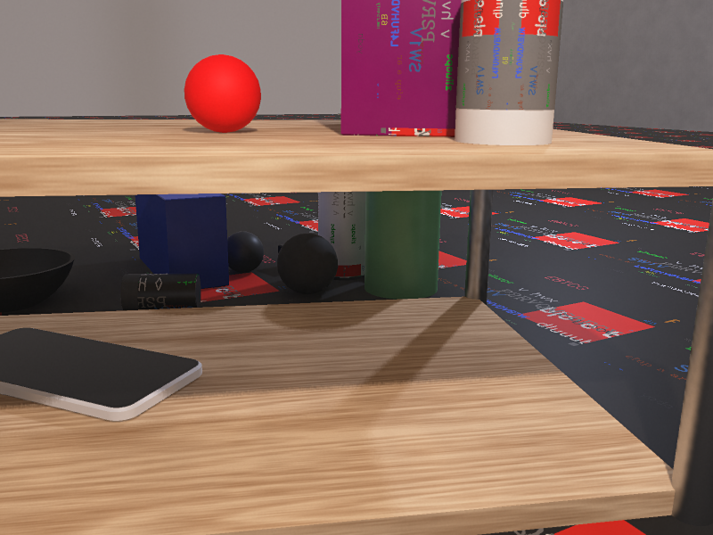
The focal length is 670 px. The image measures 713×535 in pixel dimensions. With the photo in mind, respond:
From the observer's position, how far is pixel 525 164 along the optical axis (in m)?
0.251

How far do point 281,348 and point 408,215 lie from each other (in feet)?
0.639

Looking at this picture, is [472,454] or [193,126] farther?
[193,126]

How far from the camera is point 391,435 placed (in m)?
0.347

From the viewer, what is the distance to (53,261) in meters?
0.630

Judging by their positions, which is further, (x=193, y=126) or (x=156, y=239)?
(x=156, y=239)

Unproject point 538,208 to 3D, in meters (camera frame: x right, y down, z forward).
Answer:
(0.301, -0.098, 1.110)

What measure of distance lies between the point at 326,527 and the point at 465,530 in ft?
0.199

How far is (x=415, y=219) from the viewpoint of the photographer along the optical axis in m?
0.599

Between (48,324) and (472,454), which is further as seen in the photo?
(48,324)

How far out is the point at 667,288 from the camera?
0.660 meters

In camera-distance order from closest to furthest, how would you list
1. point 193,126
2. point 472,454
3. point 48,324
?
point 472,454
point 193,126
point 48,324

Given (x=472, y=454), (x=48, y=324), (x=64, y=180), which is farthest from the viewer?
(x=48, y=324)

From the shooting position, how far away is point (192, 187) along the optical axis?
0.765ft

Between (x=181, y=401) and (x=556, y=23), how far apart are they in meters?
0.276

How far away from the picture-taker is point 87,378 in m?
0.392

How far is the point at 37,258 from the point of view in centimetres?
63.6

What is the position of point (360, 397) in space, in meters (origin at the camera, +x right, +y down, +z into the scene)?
(0.002, 0.075, 0.390)

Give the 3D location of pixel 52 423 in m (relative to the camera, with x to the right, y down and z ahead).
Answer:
(-0.161, 0.083, 0.356)

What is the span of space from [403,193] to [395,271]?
0.234ft

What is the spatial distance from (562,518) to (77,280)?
0.532 meters

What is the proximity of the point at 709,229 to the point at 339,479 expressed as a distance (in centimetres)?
19.2

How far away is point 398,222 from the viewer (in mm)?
599
